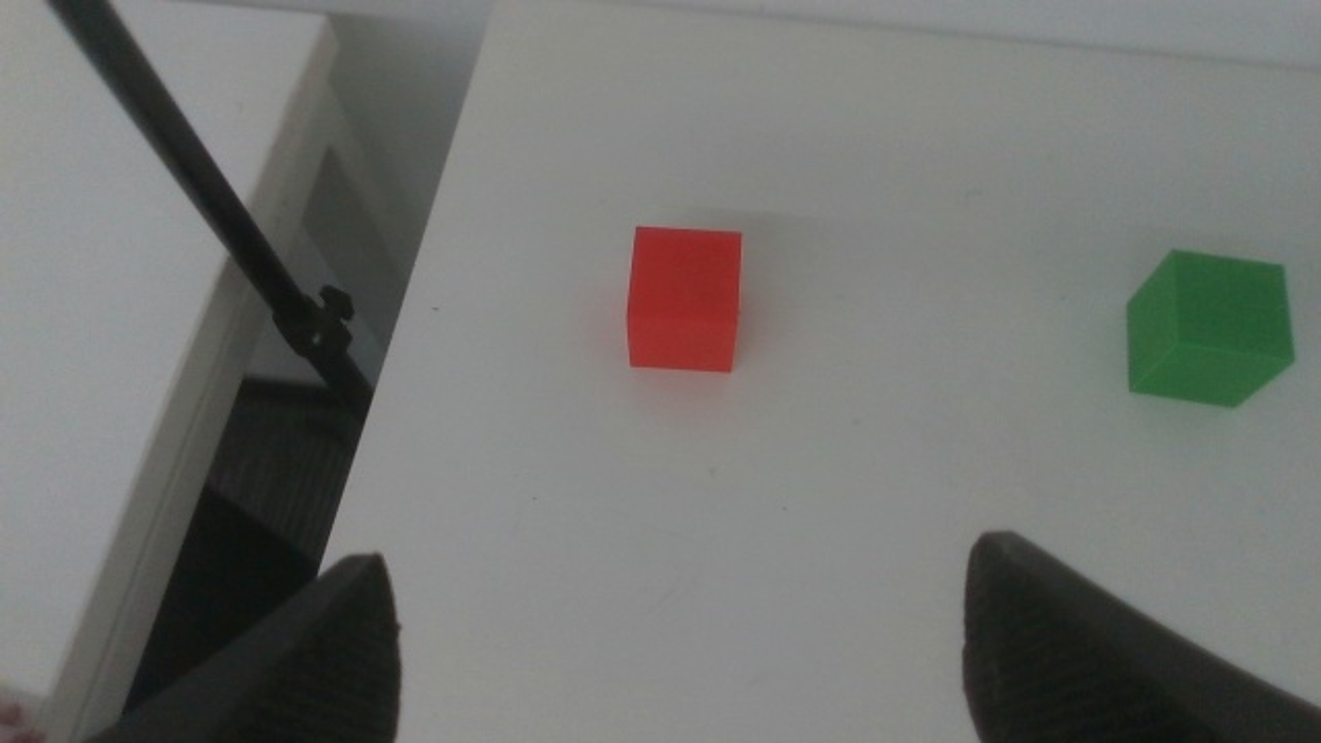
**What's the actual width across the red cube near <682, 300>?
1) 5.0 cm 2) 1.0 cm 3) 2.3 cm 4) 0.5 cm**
1

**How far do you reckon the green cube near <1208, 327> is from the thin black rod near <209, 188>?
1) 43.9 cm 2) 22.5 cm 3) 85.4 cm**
1

